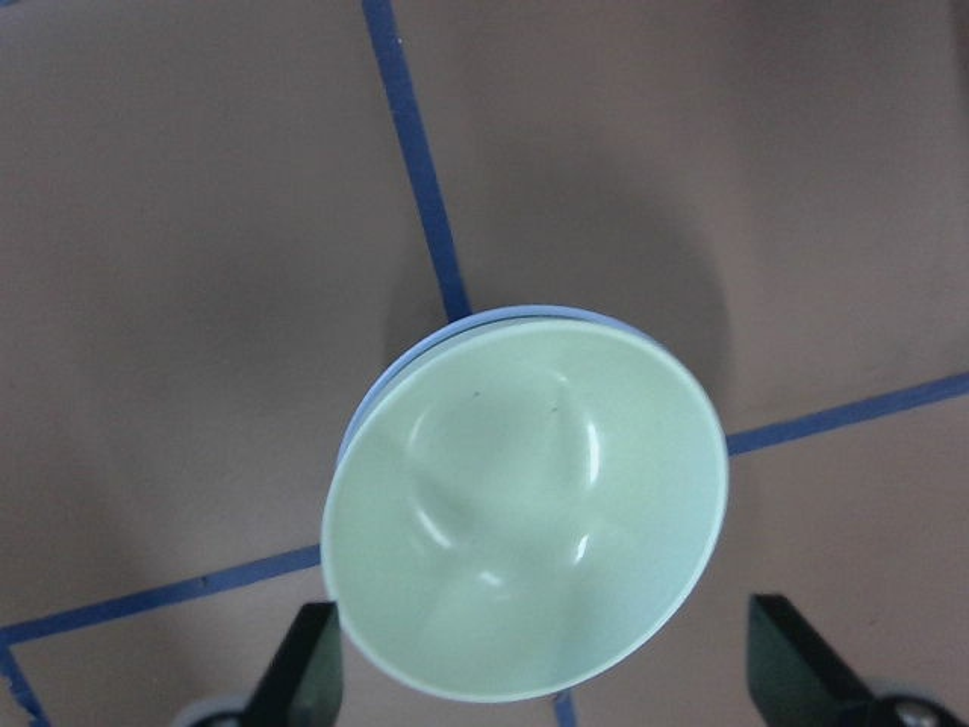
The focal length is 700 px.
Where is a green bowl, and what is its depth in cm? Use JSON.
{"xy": [523, 515], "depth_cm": 29.5}
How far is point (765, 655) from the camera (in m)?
0.136
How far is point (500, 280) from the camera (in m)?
0.277
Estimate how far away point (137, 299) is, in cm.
27.4
